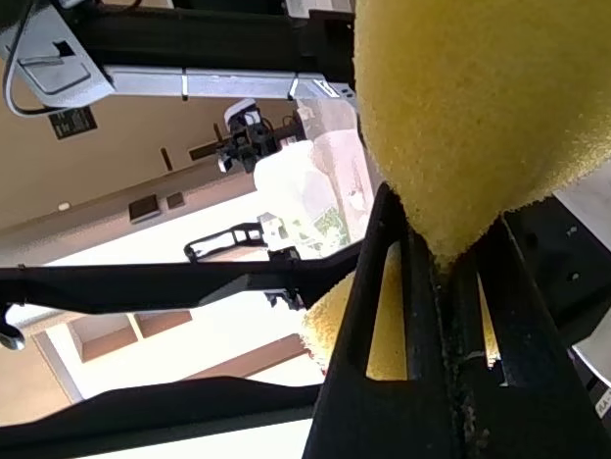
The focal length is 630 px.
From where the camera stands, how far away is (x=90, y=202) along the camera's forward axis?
14.858ft

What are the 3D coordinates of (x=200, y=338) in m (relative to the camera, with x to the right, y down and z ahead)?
(-0.772, 0.822, 4.852)

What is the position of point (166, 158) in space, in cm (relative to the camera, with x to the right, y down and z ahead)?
(-97.4, -51.3, 462.1)

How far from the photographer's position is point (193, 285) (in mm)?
291

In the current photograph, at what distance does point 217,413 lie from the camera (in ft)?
0.775

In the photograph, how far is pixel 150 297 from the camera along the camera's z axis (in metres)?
0.282

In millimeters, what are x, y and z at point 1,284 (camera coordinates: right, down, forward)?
(-120, 22, 263)

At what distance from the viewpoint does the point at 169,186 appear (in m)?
4.509

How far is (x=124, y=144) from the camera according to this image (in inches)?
176.65

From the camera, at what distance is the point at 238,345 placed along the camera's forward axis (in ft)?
15.990

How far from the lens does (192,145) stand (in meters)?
4.632

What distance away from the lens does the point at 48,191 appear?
175.23 inches

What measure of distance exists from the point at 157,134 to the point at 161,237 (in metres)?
0.931
